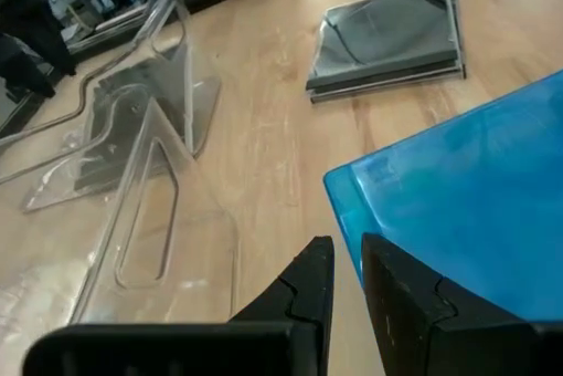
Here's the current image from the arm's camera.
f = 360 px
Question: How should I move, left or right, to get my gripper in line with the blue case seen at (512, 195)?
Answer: right

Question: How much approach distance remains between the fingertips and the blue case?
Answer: 0.046 meters

